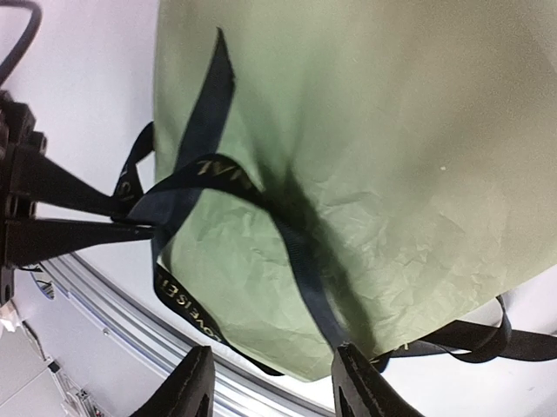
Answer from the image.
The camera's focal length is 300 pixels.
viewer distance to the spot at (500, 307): 16.1 centimetres.
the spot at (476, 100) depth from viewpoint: 8.9 centimetres.
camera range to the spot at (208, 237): 18.7 centimetres.
